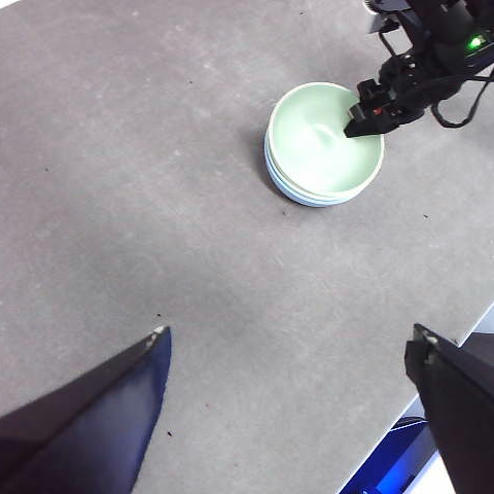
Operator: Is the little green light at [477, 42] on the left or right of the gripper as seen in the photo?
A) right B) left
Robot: A) right
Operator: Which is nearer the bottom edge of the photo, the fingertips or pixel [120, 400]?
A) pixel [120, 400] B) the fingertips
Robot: A) pixel [120, 400]
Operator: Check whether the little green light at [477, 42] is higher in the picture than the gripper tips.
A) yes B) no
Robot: A) yes
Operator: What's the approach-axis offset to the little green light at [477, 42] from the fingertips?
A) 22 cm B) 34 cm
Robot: B) 34 cm
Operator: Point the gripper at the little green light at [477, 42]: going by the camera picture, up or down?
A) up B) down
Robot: A) up
